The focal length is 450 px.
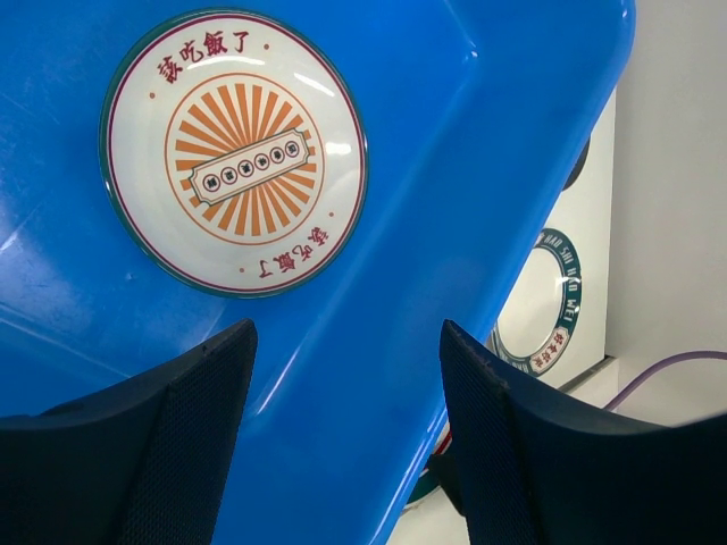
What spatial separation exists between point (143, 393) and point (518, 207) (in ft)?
1.002

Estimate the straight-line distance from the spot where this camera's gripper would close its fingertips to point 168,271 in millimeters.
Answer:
193

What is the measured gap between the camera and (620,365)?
0.787m

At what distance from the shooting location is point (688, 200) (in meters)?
0.646

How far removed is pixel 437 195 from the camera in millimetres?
394

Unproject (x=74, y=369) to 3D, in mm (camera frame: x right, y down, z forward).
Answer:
(-183, 59, 279)

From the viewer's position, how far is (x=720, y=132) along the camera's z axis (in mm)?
598

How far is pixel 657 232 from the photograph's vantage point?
68.7cm

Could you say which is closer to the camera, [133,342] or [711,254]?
[133,342]

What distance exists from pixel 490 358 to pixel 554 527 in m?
0.045

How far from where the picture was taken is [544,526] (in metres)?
0.068

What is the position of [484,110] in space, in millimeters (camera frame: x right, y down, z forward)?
(113, -155, 415)

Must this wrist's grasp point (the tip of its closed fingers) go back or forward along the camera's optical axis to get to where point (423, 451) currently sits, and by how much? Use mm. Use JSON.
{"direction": "forward", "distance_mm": 141}

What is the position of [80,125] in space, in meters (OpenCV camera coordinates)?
(-0.173, -0.092, 0.269)

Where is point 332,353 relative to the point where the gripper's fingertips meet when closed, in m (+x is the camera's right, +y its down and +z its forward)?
(-0.020, 0.047, 0.221)

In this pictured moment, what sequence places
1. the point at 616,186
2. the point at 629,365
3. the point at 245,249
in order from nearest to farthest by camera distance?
the point at 245,249 → the point at 616,186 → the point at 629,365

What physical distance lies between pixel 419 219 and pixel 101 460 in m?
0.349

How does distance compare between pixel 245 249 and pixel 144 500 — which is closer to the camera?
pixel 144 500

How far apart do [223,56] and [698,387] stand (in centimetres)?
80.8

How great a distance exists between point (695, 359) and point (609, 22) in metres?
0.564

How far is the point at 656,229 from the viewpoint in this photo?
688 millimetres

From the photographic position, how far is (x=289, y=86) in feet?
1.099

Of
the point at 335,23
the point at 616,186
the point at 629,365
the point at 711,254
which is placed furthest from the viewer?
the point at 629,365

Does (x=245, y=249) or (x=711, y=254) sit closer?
(x=245, y=249)

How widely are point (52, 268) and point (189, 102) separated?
0.448 ft

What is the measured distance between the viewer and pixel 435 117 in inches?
17.03

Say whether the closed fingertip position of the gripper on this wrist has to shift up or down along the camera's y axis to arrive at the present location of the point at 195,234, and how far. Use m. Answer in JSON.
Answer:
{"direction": "up", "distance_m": 0.046}
